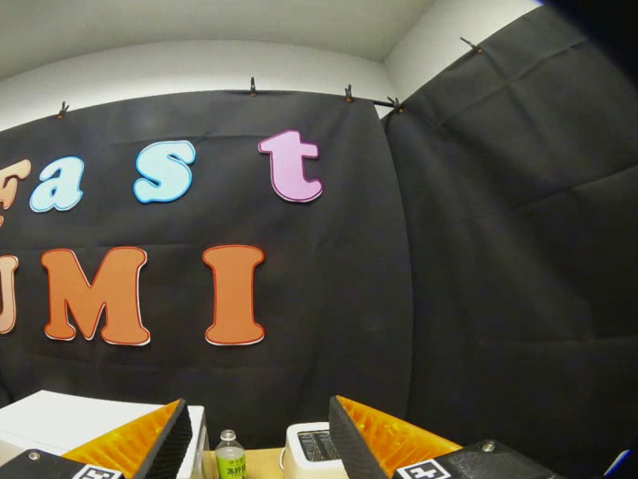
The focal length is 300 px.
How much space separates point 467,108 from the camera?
74.1 centimetres

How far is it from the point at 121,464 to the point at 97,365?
0.795 metres

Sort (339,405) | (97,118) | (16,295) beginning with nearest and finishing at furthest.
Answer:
(339,405), (16,295), (97,118)

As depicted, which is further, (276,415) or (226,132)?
(226,132)

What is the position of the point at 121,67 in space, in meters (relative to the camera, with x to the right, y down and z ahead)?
(-0.811, -0.937, 0.890)

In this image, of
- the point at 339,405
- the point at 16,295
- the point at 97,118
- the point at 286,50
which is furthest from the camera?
the point at 286,50

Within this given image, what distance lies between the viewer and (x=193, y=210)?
2.464 feet

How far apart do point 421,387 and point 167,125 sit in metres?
1.269

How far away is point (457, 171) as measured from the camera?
82.2 centimetres

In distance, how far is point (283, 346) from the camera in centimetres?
74.9

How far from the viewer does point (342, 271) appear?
85.1 centimetres

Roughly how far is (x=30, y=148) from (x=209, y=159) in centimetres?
75.1

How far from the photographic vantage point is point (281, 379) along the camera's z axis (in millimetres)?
723

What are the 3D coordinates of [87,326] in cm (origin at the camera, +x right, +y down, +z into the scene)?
(-61.9, 25.7, 57.6)

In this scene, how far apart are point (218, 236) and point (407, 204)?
25.15 inches

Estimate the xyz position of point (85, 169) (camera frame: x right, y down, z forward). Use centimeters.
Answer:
(-72.1, -28.8, 69.5)

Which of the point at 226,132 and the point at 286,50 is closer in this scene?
the point at 226,132

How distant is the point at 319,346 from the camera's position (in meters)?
0.777

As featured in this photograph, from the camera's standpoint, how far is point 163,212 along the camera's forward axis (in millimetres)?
726

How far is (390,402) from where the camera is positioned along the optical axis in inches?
30.75

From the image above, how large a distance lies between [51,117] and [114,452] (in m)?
1.337

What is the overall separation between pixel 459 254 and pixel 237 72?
4.057 feet

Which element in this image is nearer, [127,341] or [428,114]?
[127,341]
